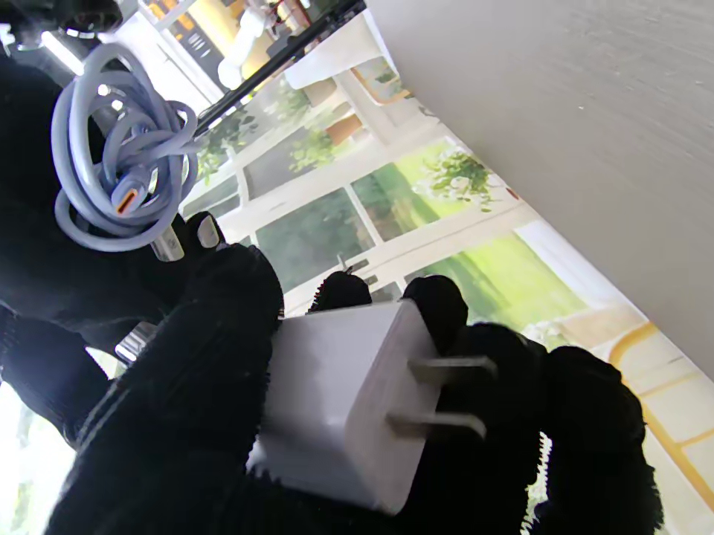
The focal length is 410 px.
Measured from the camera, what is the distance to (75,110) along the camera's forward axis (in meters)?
0.106

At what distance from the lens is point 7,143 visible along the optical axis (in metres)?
0.116

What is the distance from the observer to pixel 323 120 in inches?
37.06

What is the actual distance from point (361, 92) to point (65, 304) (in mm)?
936

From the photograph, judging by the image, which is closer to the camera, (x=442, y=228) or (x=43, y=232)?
(x=43, y=232)

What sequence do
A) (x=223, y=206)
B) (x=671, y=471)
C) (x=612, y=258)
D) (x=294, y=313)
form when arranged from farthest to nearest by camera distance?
1. (x=223, y=206)
2. (x=294, y=313)
3. (x=612, y=258)
4. (x=671, y=471)

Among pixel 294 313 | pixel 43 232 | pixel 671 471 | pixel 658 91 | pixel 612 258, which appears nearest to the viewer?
pixel 43 232

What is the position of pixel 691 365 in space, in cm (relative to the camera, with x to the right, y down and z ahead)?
(33.1, 9.8, 40.6)

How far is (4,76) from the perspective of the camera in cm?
12.3

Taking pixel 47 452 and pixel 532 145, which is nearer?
pixel 532 145

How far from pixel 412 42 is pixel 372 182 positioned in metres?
0.229

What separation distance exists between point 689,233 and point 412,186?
45.1 centimetres

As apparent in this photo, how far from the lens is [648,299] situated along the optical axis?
40.8 centimetres

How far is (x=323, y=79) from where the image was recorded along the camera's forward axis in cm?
100.7

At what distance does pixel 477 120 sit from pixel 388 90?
39.3 cm

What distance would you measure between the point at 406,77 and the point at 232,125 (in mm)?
503

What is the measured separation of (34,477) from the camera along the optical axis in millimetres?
647

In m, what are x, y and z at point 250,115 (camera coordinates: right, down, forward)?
(-0.281, -0.399, 1.078)

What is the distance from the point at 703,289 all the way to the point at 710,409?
0.153m

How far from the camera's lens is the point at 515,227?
23.03 inches

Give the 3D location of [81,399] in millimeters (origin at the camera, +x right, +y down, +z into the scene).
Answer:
(-98, 47, 139)

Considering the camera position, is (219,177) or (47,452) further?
(219,177)

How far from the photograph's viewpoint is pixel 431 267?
1.919ft
